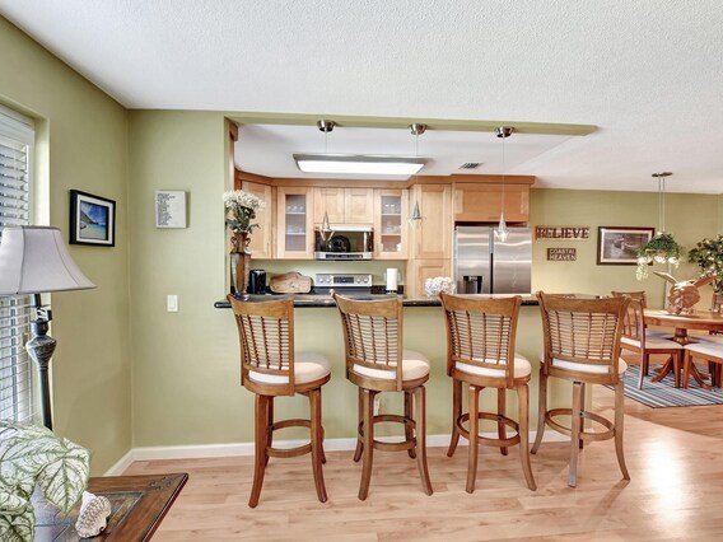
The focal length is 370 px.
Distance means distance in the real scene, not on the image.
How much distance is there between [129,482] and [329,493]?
1.26 metres

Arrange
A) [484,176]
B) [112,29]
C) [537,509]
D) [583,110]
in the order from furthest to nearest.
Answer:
[484,176]
[583,110]
[537,509]
[112,29]

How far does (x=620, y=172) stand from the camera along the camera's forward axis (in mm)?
4236

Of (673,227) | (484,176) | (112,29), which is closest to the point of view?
(112,29)

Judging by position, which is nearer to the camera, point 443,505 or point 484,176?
point 443,505

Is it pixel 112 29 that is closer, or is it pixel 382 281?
pixel 112 29

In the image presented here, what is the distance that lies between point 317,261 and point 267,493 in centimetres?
330

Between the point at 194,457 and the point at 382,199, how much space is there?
11.5 ft

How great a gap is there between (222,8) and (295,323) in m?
1.79

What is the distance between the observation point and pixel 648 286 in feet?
17.9

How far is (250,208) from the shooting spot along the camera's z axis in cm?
243

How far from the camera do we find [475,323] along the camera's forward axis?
2.33 meters

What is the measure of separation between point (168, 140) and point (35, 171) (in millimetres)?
856

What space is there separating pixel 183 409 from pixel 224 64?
2.17 m

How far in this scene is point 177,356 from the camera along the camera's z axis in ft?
8.34

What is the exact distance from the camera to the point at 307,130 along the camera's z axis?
9.59ft

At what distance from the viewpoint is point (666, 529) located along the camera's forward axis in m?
1.85

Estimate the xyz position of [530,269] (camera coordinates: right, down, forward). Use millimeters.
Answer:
(2066, -22, 4522)

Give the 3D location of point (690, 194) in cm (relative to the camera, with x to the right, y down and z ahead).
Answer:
(493, -115, 550)

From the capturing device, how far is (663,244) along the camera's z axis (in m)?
4.31

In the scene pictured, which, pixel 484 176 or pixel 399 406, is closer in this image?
pixel 399 406

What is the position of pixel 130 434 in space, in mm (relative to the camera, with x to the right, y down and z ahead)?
(-1547, 1096, 2512)

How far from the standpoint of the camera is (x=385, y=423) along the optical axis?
8.75 feet
